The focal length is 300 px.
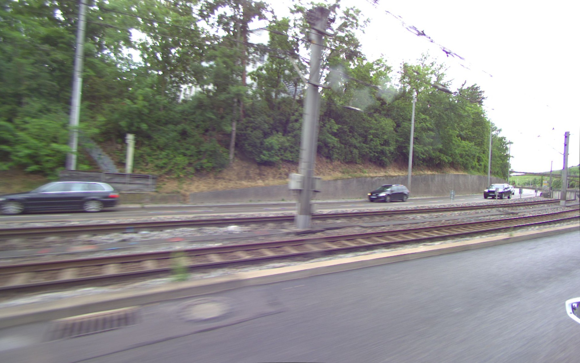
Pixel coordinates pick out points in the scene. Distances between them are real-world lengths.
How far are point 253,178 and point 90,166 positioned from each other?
10.1m

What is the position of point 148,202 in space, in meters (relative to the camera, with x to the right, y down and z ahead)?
(-8.09, 1.00, 16.76)

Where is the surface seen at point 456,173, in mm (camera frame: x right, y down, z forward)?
(24006, -1391, 43531)

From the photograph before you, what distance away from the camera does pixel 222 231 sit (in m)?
8.66

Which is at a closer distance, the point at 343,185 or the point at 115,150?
the point at 115,150

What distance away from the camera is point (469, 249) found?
7066 millimetres

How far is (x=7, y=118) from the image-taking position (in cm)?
1598

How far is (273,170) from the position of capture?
77.8 feet

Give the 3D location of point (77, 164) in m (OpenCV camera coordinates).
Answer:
(-12.14, -1.07, 16.81)

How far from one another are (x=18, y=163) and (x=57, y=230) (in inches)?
473

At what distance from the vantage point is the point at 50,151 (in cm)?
1598

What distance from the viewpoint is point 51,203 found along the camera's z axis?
12723 mm

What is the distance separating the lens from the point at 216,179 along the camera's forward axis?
67.3 feet

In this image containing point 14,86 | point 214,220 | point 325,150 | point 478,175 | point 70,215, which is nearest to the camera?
point 214,220

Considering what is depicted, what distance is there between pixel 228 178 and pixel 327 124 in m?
11.0

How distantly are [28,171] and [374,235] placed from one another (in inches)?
700

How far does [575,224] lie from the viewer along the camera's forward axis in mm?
11588

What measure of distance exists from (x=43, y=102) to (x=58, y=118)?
115 centimetres

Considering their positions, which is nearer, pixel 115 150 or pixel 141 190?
pixel 141 190

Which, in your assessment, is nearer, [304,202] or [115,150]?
[304,202]

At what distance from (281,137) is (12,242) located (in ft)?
63.6

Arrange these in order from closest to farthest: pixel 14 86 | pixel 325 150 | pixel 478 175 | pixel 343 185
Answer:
pixel 14 86 < pixel 343 185 < pixel 325 150 < pixel 478 175

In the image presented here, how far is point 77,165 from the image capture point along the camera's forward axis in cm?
1673
